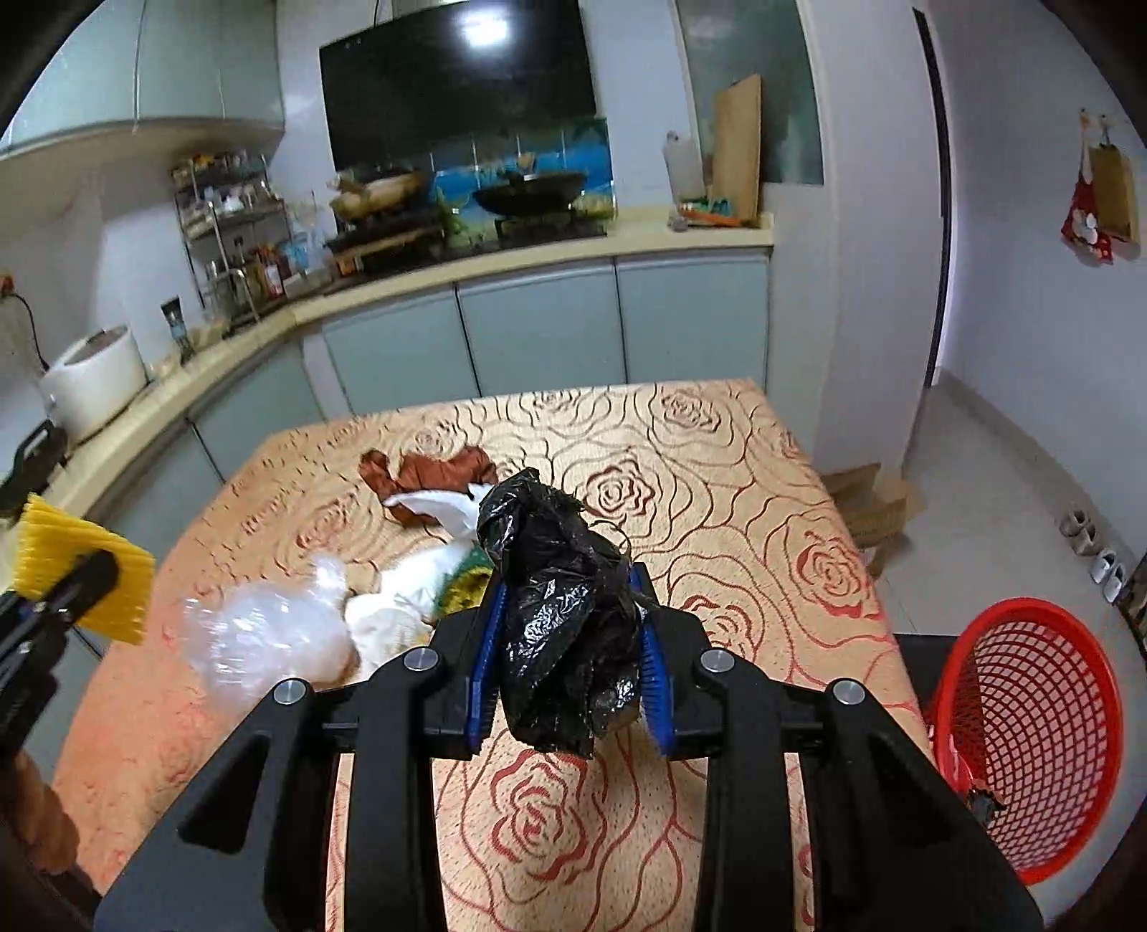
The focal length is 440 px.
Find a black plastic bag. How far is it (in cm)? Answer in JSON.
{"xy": [571, 632], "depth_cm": 8.8}
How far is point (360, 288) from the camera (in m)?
0.891
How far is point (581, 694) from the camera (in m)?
0.087
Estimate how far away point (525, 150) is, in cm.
115.3
